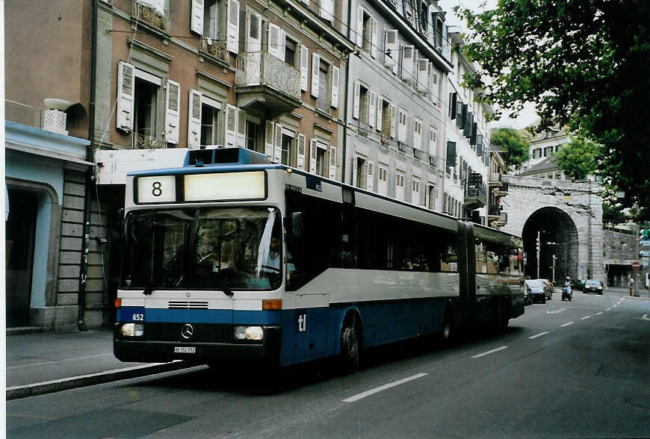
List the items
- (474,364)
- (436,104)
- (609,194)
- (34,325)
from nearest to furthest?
1. (474,364)
2. (34,325)
3. (609,194)
4. (436,104)

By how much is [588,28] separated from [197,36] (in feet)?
35.5

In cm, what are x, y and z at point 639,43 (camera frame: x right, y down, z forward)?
(586, -328, 1405)

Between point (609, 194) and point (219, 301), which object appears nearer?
point (219, 301)

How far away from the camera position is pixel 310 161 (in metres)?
28.3

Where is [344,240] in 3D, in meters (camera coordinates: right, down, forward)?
(0.30, 0.31, 11.34)

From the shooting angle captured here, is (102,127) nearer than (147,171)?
No

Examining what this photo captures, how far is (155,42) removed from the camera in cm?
1967

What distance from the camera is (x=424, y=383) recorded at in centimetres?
1042

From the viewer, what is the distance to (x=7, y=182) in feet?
51.6

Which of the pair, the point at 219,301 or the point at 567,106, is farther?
the point at 567,106

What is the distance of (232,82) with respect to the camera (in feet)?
76.1

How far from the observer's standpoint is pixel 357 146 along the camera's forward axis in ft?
107

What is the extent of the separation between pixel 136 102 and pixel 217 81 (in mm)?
3435

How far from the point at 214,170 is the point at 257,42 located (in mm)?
15308

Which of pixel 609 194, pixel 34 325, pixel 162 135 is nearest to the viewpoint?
pixel 34 325

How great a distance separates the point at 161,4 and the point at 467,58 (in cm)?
820

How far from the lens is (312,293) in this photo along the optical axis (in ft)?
33.4

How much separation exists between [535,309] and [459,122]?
1539 centimetres

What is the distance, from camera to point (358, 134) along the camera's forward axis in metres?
32.7

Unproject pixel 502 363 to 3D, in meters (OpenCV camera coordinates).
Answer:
(3.11, 2.52, 13.22)

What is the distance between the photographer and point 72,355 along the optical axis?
1254cm

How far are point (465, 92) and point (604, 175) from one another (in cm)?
2472
